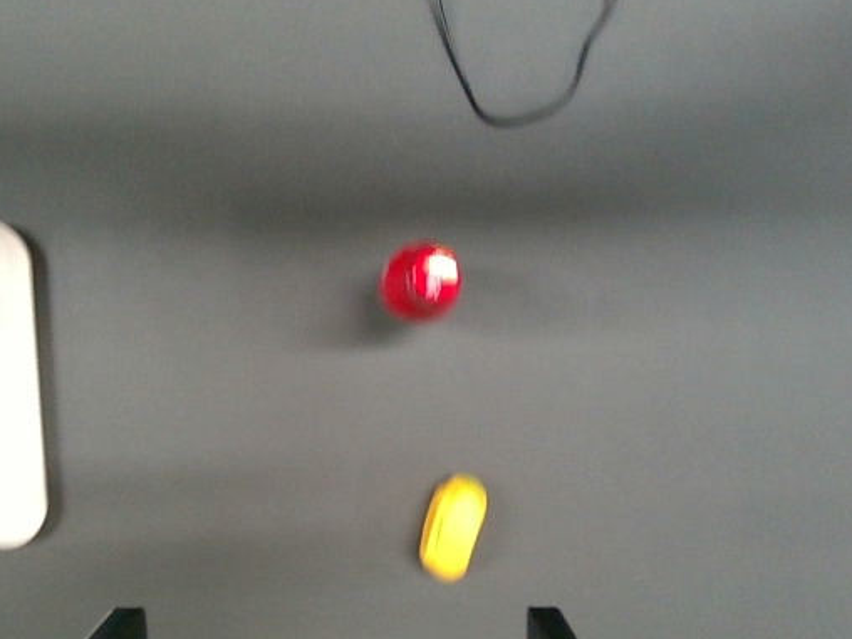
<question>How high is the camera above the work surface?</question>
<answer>It's 535mm up.</answer>
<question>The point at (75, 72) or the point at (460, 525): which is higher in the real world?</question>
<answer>It's the point at (460, 525).</answer>
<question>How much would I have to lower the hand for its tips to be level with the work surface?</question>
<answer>I'd estimate 387mm.</answer>
